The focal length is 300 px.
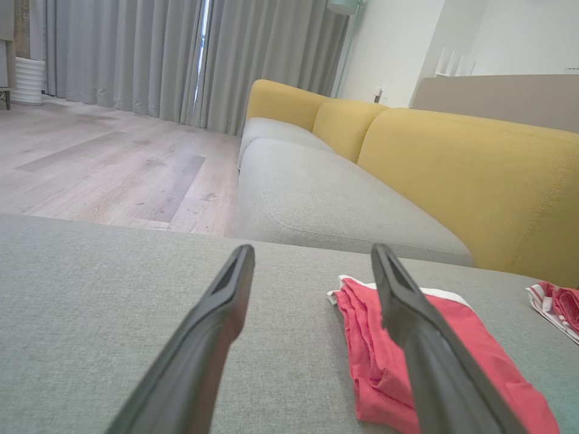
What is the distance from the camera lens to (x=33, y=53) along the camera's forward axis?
2.722m

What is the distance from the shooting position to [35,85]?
8.262 ft

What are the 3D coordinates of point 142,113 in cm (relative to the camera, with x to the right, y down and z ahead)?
(-162.0, -114.6, 338.5)

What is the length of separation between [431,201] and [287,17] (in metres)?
3.095

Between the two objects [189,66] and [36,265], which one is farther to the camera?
[189,66]

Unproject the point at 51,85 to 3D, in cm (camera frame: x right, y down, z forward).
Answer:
(-243.1, -135.0, 313.7)

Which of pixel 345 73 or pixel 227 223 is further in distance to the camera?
pixel 345 73

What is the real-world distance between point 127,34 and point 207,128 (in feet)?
3.782

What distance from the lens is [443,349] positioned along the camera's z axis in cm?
6.3

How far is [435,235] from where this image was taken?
711mm

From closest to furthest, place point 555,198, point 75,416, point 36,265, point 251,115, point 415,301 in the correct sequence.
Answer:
point 415,301, point 75,416, point 36,265, point 555,198, point 251,115

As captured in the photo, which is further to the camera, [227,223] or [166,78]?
[166,78]

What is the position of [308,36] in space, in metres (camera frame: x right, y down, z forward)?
(0.213, -1.999, 3.308)

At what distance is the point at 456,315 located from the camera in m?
0.275

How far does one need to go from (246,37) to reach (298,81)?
0.698 m

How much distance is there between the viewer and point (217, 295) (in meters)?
0.080

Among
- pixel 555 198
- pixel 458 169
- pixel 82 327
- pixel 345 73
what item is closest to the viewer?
pixel 82 327

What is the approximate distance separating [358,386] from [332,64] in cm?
379.8

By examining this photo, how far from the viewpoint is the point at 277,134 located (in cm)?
175.1

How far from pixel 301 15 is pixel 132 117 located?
6.791ft

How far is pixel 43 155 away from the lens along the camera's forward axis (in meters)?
1.565

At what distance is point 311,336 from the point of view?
24.8cm

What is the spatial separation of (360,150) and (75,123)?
2131 mm
